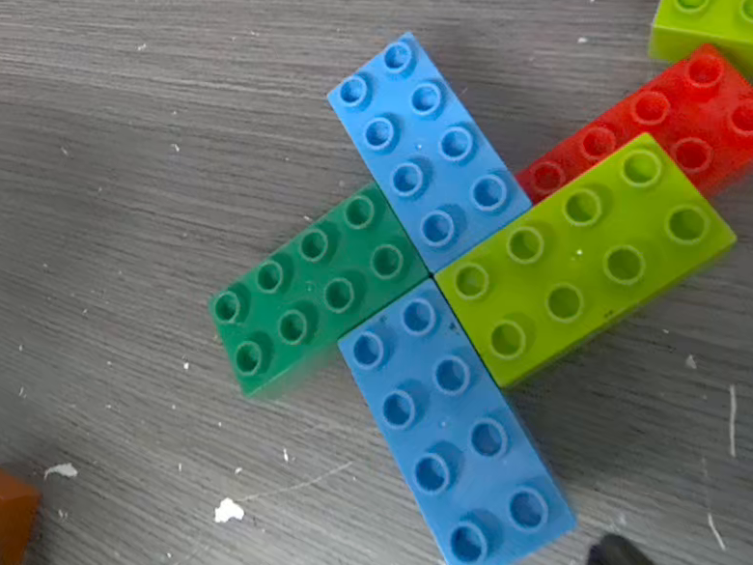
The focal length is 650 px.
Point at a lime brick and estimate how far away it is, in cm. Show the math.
Pixel: (622, 232)
Opposite edges: (466, 330), (693, 187)
Size in pixels = √((693 - 466)² + (330 - 187)²) = 268 px
Actual size ≈ 6.3 cm
Distance from the camera = focal length × actual size / size in pixels = 650 × 6.3 / 268 = 15.3 cm
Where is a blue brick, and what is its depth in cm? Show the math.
Pixel: (481, 482)
Opposite edges: (397, 464), (506, 401)
Size in pixels = √((506 - 397)² + (464 - 401)²) = 126 px
Actual size ≈ 3.1 cm
Distance from the camera = focal length × actual size / size in pixels = 650 × 3.1 / 126 = 16.0 cm
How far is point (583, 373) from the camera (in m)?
0.188
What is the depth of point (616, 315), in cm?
15.6
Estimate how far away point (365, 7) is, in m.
0.252
